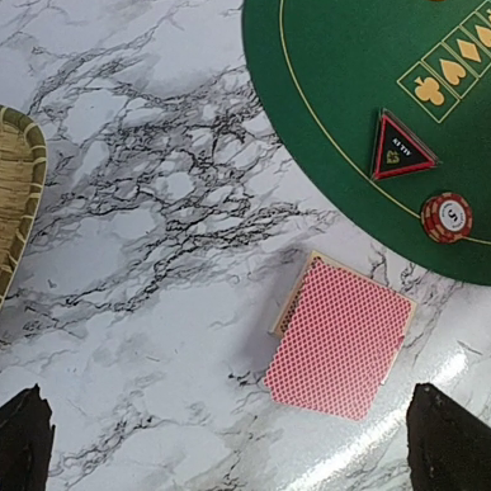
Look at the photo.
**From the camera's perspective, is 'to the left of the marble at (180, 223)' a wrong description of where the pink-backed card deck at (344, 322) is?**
yes

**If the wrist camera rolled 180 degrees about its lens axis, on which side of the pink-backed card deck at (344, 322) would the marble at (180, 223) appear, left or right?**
right

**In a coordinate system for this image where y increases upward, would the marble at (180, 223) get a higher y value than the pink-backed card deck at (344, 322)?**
yes

